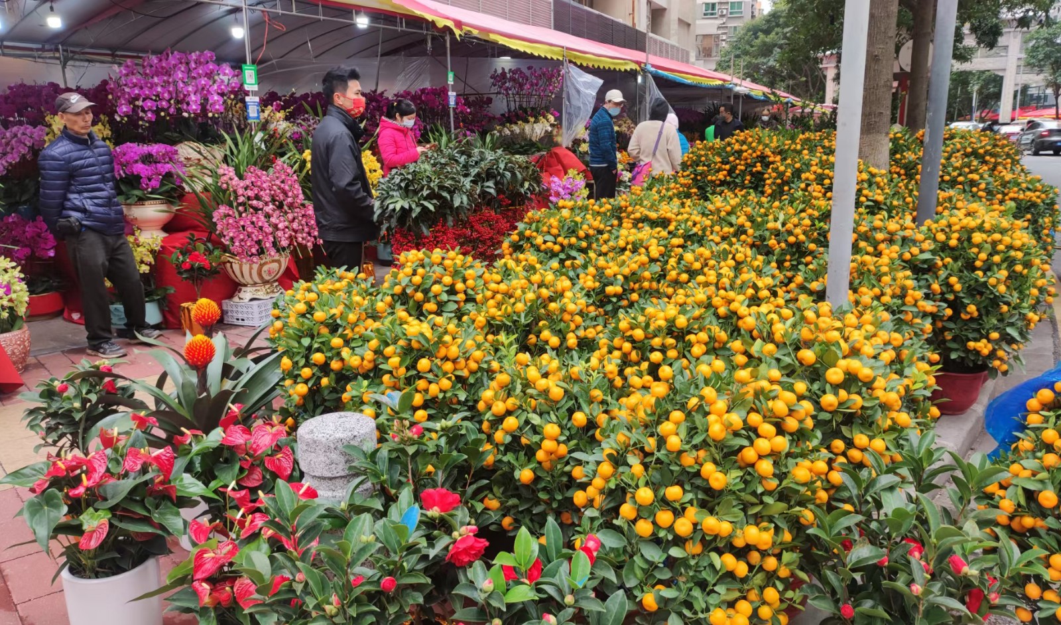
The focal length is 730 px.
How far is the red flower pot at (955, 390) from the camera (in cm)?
453.9
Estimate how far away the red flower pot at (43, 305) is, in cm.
643.0
